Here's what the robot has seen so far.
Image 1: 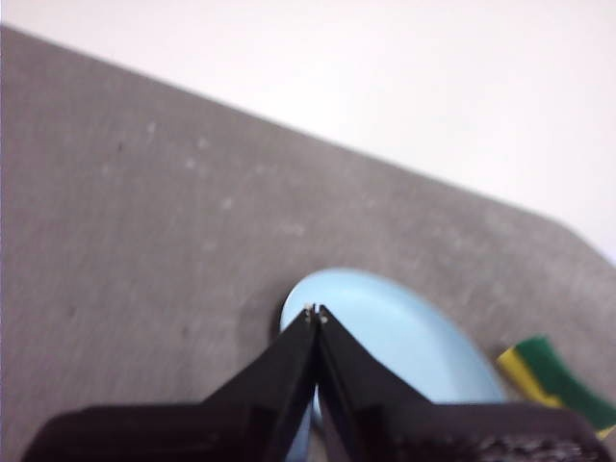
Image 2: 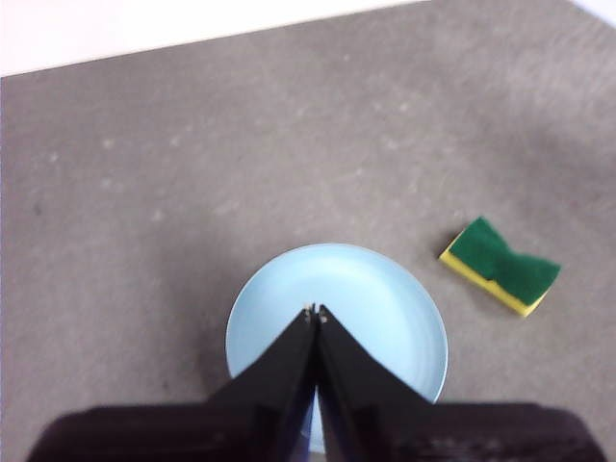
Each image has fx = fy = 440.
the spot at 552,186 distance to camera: 58.4 cm
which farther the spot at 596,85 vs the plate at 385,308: The spot at 596,85
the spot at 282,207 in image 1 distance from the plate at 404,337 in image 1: 22.0 cm
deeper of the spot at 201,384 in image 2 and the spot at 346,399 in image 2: The spot at 201,384 in image 2
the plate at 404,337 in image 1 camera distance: 41.5 cm
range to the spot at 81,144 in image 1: 45.7 cm
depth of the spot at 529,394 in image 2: 41.0 cm
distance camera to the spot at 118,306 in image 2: 43.1 cm
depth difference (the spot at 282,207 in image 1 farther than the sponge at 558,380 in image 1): 12.2 cm
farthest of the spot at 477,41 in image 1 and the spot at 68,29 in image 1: The spot at 477,41 in image 1
